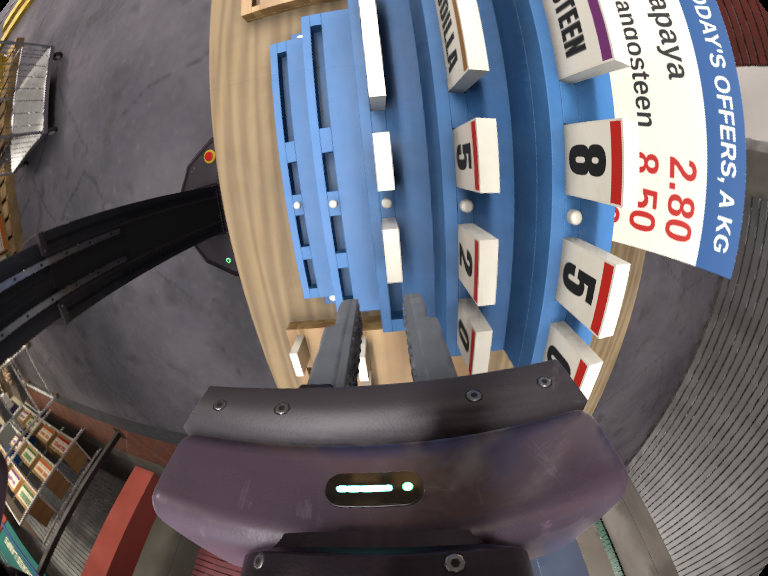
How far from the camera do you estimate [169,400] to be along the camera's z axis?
5.184ft

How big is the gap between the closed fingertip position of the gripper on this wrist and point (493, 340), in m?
0.099

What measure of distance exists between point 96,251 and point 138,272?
127mm

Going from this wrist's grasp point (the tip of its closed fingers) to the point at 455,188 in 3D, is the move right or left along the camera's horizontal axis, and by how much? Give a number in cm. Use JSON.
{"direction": "right", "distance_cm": 4.4}

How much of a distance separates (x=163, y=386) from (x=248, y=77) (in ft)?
6.981

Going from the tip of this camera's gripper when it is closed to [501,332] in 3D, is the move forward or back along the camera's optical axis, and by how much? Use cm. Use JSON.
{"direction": "forward", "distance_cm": 4.0}

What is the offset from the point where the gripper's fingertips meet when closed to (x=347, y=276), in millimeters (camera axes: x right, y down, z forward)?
(-37, -26, 134)

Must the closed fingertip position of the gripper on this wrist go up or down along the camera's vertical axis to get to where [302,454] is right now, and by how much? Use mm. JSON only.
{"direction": "down", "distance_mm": 23}

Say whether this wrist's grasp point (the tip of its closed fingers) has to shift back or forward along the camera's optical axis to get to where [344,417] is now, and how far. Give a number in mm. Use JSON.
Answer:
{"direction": "back", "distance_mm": 99}

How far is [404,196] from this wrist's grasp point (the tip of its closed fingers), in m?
0.095

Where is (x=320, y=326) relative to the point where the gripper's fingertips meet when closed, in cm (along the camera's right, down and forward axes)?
(-8.3, 3.7, 20.5)

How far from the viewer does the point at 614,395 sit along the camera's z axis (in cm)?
162.9

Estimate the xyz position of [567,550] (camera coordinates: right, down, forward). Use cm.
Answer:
(157.1, 224.8, 131.2)

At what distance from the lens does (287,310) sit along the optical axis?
1.244 ft

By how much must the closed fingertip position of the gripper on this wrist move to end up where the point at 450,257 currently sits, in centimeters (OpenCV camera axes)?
(4.4, -3.3, 1.6)

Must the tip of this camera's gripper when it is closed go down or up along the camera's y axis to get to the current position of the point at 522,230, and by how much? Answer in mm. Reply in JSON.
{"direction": "up", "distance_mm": 49}

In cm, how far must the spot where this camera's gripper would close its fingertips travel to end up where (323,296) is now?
18.9

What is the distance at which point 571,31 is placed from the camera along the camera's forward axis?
0.071 metres

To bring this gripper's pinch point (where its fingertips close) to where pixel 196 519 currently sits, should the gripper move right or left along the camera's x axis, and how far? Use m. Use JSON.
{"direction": "left", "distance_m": 0.038}

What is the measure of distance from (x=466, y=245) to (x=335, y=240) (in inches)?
6.07
